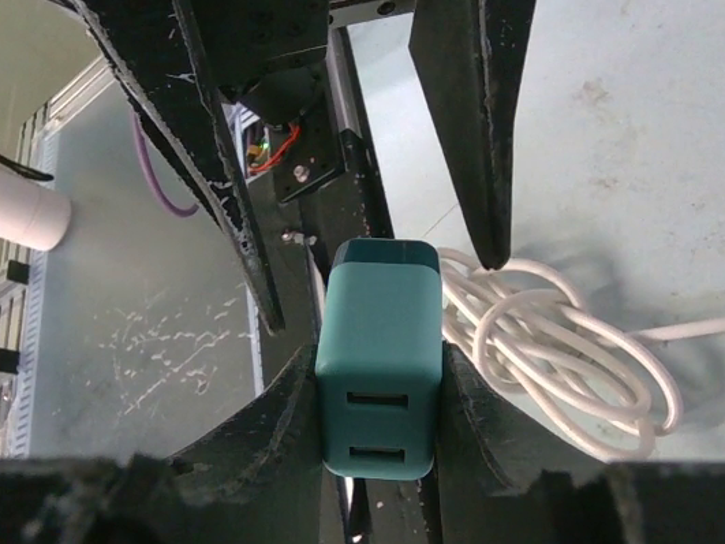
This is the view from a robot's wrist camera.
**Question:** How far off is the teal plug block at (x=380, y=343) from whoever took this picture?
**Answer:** 120 mm

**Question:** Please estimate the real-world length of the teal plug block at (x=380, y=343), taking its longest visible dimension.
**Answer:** 55 mm

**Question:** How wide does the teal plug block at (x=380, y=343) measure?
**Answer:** 25 mm

